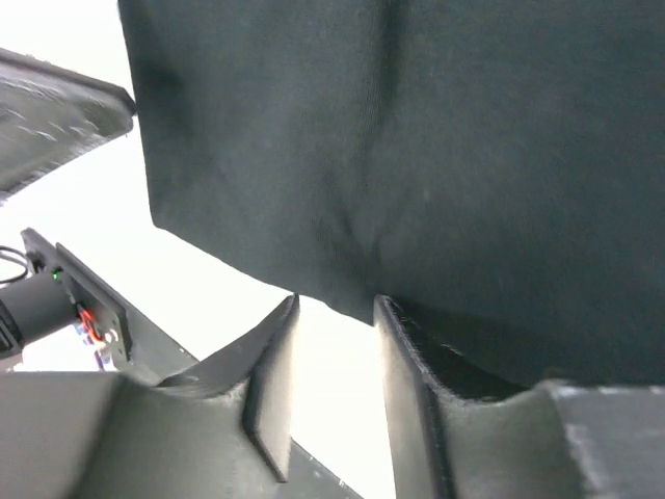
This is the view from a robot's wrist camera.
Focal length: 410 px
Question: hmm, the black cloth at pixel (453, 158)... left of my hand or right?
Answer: right

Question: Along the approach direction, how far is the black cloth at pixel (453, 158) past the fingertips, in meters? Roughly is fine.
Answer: 0.02

